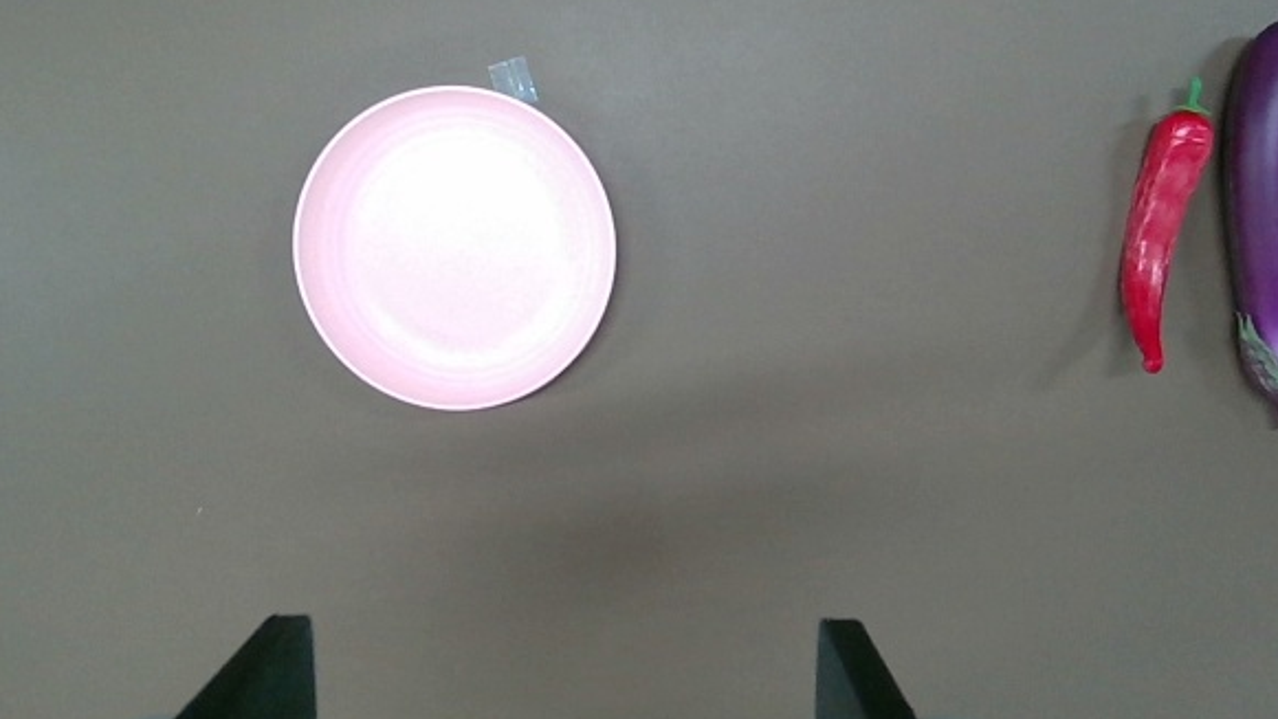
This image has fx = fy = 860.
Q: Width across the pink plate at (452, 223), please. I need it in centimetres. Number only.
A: 19.5
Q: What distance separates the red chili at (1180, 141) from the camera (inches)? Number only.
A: 20.0
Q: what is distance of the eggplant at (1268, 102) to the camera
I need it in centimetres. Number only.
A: 49.8
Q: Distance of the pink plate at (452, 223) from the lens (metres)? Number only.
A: 0.532
